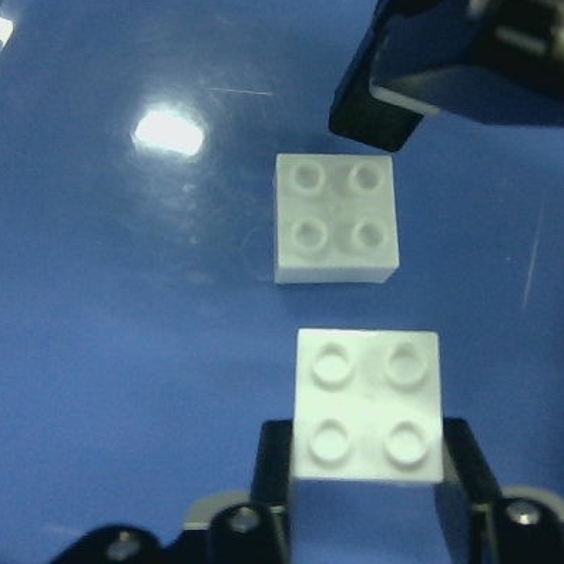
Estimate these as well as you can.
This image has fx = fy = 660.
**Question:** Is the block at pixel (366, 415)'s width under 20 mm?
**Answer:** no

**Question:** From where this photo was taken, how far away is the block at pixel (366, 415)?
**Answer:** 0.142 m

